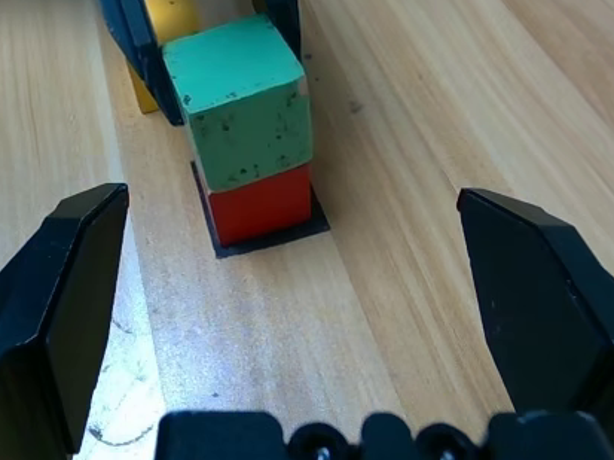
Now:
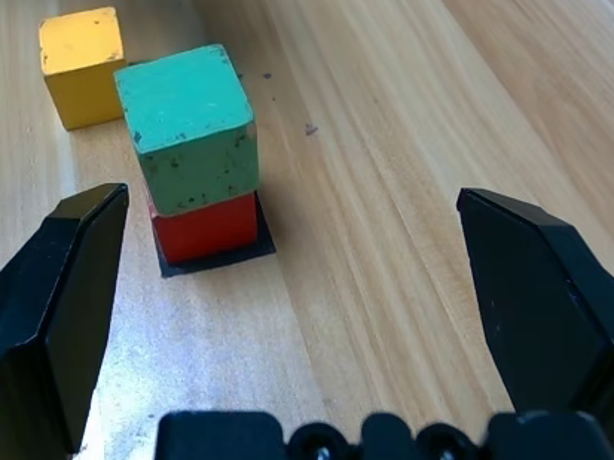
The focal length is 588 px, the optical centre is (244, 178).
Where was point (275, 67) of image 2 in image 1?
[316, 48]
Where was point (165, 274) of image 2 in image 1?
[219, 255]
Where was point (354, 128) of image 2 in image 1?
[401, 105]
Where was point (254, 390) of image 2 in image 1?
[319, 367]
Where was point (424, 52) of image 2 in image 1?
[466, 28]
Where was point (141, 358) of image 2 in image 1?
[201, 338]
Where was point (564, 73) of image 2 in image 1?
[612, 43]
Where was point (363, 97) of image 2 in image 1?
[407, 74]
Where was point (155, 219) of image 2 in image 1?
[208, 195]
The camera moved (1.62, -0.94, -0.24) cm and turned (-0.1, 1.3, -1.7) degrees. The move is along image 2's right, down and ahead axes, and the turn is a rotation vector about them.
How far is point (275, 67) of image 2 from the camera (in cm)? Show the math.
Same point in image 1: (316, 48)
Lens distortion: small
With the camera's turn undone = (316, 48) rotated by (0.1, -1.3, 1.7) degrees = (306, 49)
Shift in x = 306 − 275 = 31 px
Pixels from centre = 306 − 244 = 62 px
Depth = (focal length × move right − pixels from centre × move ahead) / shift = (588 × 1.62 − 62 × (-0.24)) / 31 = (952.56 − (-14.88)) / 31 = 967.44 / 31 = 31.2 cm
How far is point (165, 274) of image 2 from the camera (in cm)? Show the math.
Same point in image 1: (219, 255)
Lens distortion: small
With the camera's turn undone = (219, 255) rotated by (0.1, -1.3, 1.7) degrees = (203, 253)
Shift in x = 203 − 165 = 38 px
Pixels from centre = 203 − 244 = -41 px
Depth = (focal length × move right − pixels from centre × move ahead) / shift = (588 × 1.62 − (-41) × (-0.24)) / 38 = (952.56 − 9.84) / 38 = 942.72 / 38 = 24.8 cm
